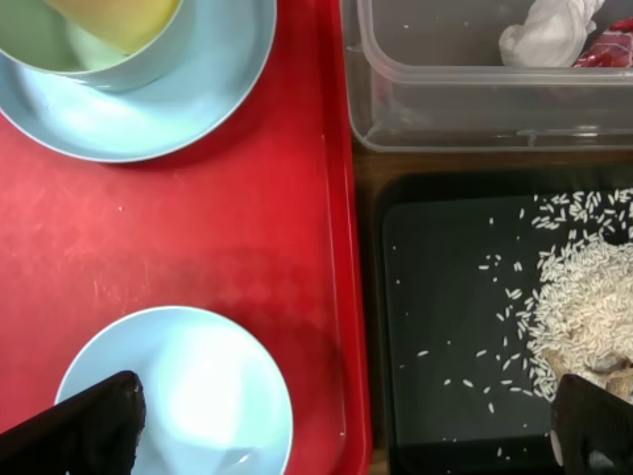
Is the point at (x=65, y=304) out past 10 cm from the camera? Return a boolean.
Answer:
true
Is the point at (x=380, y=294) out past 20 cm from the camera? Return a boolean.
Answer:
true
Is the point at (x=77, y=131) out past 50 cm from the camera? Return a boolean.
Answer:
false
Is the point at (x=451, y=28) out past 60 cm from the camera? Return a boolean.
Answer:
false
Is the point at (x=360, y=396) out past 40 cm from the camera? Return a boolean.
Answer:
false
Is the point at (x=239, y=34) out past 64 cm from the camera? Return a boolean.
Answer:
false
